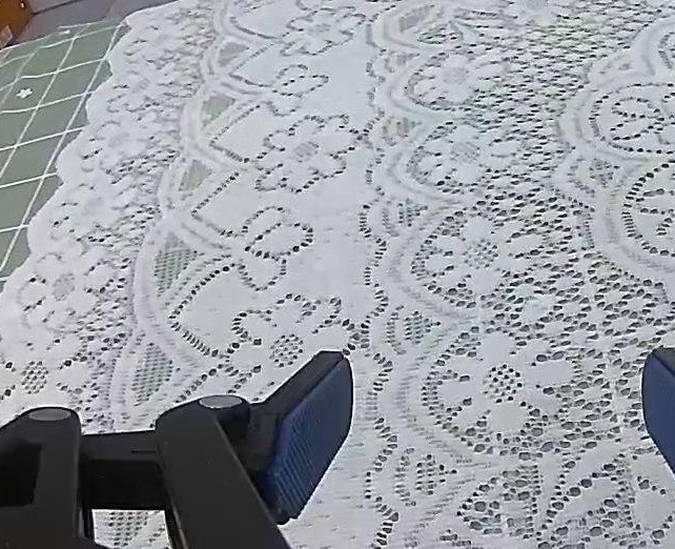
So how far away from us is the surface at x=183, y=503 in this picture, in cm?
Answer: 8.2
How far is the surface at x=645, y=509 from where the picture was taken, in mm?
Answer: 251
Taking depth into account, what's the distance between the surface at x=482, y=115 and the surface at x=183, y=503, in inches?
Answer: 14.7
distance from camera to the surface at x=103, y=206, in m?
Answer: 0.471
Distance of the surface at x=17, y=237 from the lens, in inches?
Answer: 19.0
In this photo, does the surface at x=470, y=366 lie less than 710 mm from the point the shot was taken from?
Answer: yes
